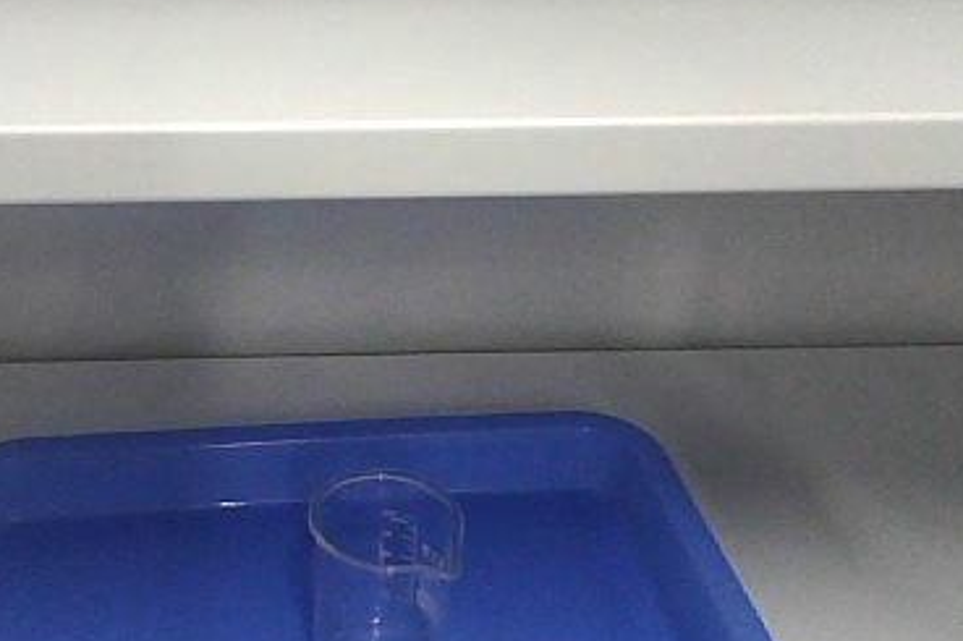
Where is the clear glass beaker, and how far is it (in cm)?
(378, 621), 52.8 cm
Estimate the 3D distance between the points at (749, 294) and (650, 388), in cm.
9.4
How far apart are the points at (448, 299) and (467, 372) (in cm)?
4.6
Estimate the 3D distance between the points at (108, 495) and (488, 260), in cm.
25.4
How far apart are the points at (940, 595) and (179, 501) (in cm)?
33.9
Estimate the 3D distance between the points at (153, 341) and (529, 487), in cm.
24.0
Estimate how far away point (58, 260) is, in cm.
71.1
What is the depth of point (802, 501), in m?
0.62
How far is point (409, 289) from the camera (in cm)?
73.0
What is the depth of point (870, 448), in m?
0.66
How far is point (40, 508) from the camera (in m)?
0.59
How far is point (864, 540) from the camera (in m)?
0.59
